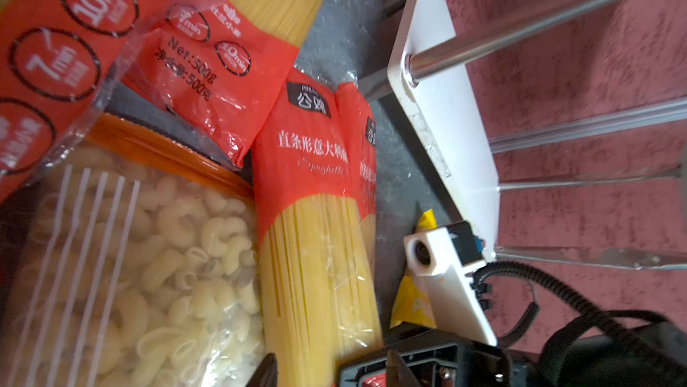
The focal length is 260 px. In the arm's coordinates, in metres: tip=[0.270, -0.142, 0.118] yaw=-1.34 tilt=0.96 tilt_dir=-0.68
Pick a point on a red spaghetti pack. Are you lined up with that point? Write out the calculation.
Red spaghetti pack: at (306, 250)
Where the gripper would land if it went straight down: (234, 326)
Offset right in the picture ≈ 0.039 m
Offset up in the picture ≈ 0.037 m
Picture right, in the arm's axes = (cos(yaw), sin(yaw)) = (cos(-1.34), sin(-1.34)) = (0.229, -0.973)
Picture up, in the arm's axes = (-sin(yaw), cos(yaw)) = (0.973, 0.229)
Move = offset right × picture right + offset up × picture up = 0.039 × (0.229, -0.973) + 0.037 × (0.973, 0.229) = (0.045, -0.029) m
Goal = tip + move = (0.270, -0.142) + (0.045, -0.029) = (0.315, -0.171) m
Distance to move = √(0.045² + (-0.029)²) = 0.054 m
Lined up (within 0.02 m)? 0.054 ≥ 0.02, so no
